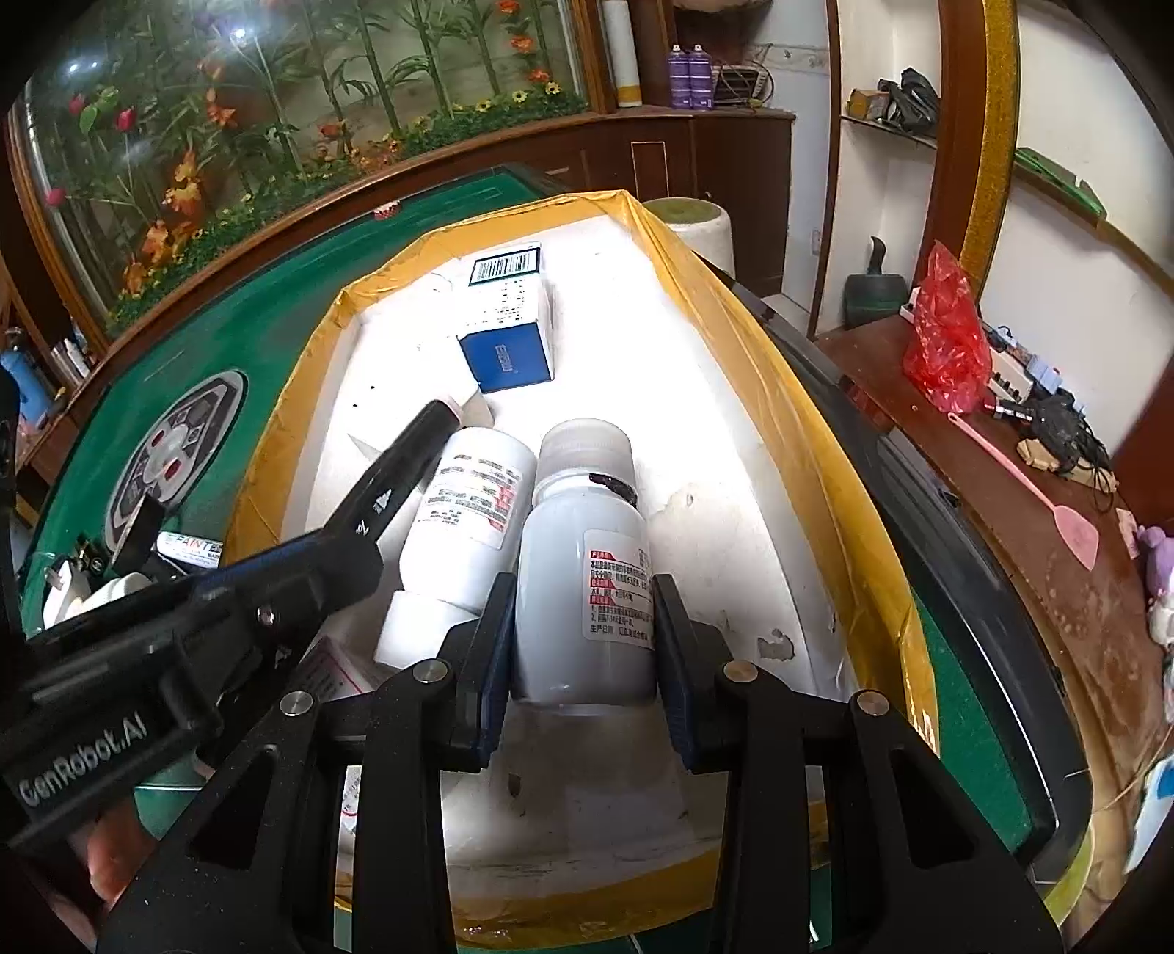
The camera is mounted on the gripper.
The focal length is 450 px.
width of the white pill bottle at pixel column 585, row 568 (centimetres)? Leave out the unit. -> 3.1
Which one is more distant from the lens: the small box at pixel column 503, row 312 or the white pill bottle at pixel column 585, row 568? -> small box
